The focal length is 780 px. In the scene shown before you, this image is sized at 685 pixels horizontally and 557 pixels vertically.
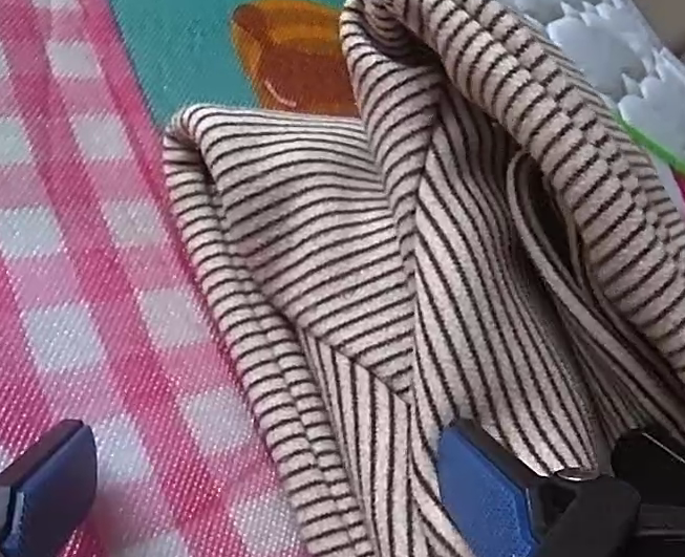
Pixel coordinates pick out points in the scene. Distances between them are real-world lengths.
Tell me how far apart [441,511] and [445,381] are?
0.025 metres

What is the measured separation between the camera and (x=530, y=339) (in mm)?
156

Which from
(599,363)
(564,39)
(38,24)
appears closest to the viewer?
(599,363)

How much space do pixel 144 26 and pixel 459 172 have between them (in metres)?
0.126

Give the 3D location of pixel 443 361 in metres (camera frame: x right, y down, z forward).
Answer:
(0.019, 0.016, 0.150)

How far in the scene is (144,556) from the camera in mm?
146

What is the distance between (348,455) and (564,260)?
0.203ft

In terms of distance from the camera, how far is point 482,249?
0.157 meters

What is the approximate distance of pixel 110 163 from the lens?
0.654 ft

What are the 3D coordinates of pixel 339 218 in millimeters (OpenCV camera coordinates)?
(-1, -14, 180)

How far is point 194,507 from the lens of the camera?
0.527ft

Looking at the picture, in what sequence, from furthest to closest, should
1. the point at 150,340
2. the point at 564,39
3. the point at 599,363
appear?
the point at 564,39 → the point at 150,340 → the point at 599,363

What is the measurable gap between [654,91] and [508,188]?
46.0cm

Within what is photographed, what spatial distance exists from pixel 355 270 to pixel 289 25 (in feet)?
0.472

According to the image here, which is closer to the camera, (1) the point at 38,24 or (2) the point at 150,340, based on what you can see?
(2) the point at 150,340

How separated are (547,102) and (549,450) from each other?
0.067 metres

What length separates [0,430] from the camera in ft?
0.465

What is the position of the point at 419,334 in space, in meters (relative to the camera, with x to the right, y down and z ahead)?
(0.015, 0.011, 0.153)

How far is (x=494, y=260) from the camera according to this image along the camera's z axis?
158 mm

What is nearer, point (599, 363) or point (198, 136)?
point (599, 363)

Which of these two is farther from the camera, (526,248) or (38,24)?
(38,24)

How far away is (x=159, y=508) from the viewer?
0.509 feet

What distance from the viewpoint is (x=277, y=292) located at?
0.613 feet
